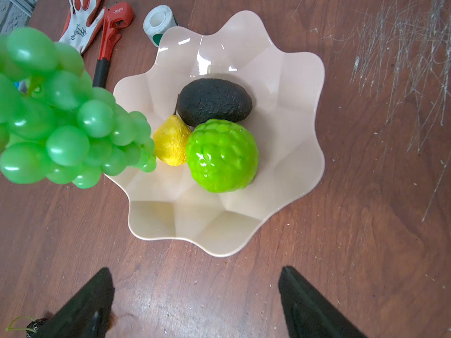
If the robot picked up the bumpy green ball @ (222, 155), which horizontal direction would it need to carry it to reach the red pipe wrench @ (110, 28)? Return JSON. -> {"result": "left"}
Given that the blackish avocado @ (213, 101) won't move, must the red pipe wrench @ (110, 28) go left or right to reach it? Return JSON. -> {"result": "right"}
which way do i move the gripper sideways to line up with the white tape roll @ (157, 20)? Return JSON. -> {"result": "left"}
